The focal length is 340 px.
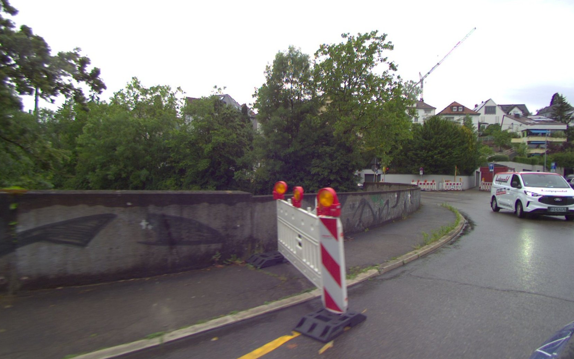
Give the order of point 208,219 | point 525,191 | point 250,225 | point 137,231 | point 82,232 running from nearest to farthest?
1. point 82,232
2. point 137,231
3. point 208,219
4. point 250,225
5. point 525,191

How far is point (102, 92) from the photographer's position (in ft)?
29.3

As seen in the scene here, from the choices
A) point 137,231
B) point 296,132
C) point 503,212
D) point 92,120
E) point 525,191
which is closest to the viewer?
point 137,231

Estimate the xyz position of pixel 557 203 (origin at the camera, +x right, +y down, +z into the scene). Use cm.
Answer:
(1055, 92, 1381)

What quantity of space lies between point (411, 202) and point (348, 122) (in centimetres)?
1543

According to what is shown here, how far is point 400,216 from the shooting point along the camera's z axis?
38.8 ft

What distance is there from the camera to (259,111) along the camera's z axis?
36643 mm

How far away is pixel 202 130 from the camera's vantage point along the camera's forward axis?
3688 centimetres

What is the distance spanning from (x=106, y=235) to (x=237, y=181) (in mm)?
35106

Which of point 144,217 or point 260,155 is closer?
point 144,217

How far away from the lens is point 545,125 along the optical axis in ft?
271

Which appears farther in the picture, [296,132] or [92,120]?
[92,120]

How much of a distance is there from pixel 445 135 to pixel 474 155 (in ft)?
16.7

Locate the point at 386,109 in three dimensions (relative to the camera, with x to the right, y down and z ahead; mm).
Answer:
(7250, -4958, 25431)

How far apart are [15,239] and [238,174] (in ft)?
98.5

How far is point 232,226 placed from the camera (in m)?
5.63

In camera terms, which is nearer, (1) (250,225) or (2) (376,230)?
(1) (250,225)

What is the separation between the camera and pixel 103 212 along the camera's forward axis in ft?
14.8

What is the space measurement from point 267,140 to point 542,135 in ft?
261

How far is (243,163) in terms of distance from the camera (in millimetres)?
39257

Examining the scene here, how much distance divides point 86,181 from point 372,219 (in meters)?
46.2

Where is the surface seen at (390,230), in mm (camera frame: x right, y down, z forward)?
(2786, 1323, 9405)

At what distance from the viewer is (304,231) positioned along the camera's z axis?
6.94m
